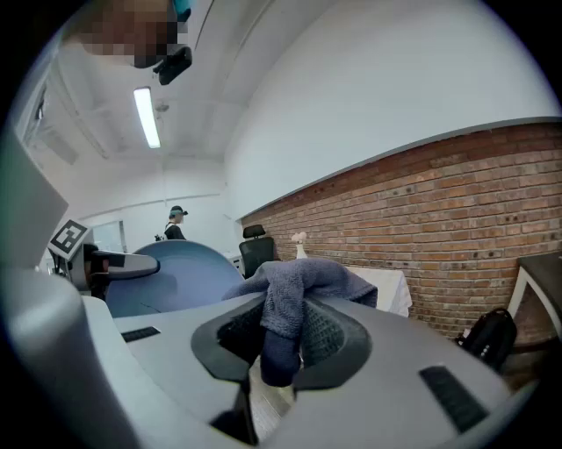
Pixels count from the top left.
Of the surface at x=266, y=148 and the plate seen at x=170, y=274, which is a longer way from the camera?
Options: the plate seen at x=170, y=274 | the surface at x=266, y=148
the surface at x=266, y=148
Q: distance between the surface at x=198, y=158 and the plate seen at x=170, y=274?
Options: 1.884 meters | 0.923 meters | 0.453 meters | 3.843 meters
3.843 meters
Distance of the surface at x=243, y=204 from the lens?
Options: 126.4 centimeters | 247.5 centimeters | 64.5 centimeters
247.5 centimeters
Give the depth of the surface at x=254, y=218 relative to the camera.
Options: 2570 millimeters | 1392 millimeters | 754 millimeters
2570 millimeters
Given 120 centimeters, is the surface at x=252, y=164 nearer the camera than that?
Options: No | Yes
No
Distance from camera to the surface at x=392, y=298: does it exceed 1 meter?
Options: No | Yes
No
